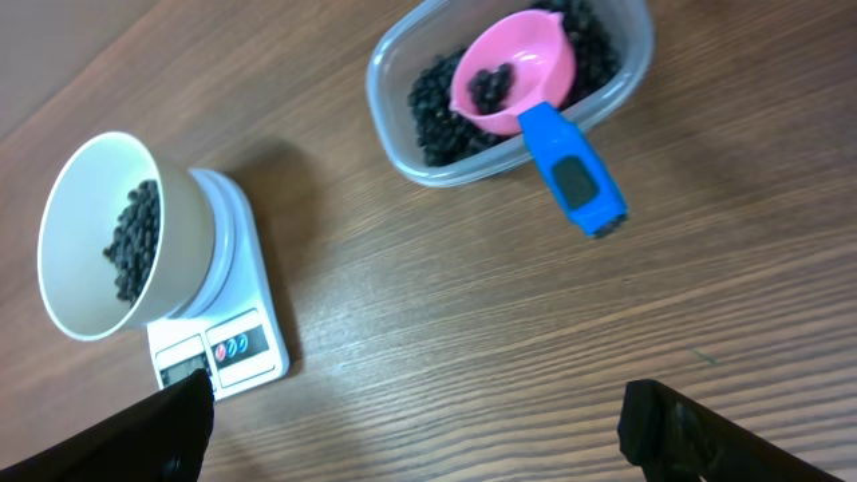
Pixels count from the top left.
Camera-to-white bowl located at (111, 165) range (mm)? Around 385 mm.
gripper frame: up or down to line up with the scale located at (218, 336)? Down.
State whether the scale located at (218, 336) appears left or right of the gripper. Left.
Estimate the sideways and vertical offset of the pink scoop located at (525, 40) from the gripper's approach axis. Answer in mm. Right: 64 mm / up: 72 mm.
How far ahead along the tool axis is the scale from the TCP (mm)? Around 242 mm.
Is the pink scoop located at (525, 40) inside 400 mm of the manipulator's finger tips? Yes.
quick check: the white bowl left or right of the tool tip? Left.
